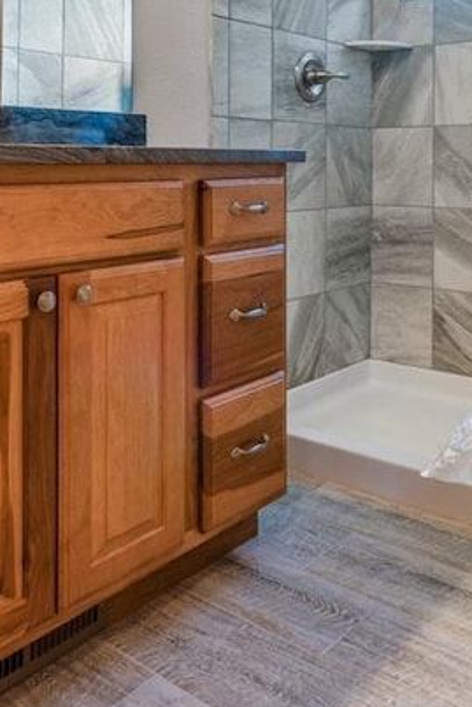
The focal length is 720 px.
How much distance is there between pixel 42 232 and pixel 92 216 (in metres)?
0.10

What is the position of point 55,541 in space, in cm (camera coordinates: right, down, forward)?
(-28, 28, 133)

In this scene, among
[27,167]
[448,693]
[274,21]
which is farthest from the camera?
[274,21]

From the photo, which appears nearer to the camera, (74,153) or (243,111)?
(74,153)

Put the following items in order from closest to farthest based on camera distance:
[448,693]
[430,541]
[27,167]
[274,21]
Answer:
[27,167] < [448,693] < [430,541] < [274,21]

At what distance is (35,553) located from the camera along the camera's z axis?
4.28 ft

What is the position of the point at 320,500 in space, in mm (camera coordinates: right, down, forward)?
(231, 361, 2051)

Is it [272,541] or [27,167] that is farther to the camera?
[272,541]

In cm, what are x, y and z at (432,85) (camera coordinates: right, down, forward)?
(71, -97, 244)

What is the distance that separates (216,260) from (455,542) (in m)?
0.89

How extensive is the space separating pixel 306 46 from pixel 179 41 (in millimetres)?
558

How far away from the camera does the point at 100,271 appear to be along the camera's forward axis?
1282 millimetres

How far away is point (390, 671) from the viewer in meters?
1.41

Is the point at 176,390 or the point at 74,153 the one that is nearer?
the point at 74,153

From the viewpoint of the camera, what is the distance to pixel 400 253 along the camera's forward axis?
8.77ft

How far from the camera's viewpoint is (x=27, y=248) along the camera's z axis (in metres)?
1.17

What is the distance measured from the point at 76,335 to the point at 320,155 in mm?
1469

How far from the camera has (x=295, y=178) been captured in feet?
7.79

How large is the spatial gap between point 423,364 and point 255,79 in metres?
1.22

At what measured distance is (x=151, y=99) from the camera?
192 cm

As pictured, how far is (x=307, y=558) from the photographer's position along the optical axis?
1.78m

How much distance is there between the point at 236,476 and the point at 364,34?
1750mm

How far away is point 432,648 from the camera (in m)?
1.46
